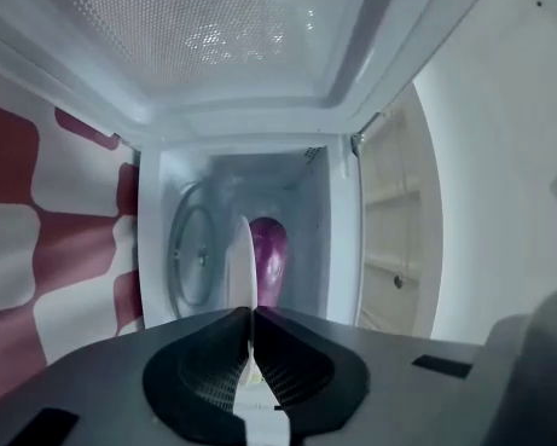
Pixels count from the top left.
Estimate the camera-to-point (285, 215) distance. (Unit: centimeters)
41.7 cm
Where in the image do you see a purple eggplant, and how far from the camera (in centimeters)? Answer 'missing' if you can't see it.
(270, 253), 14.3 cm
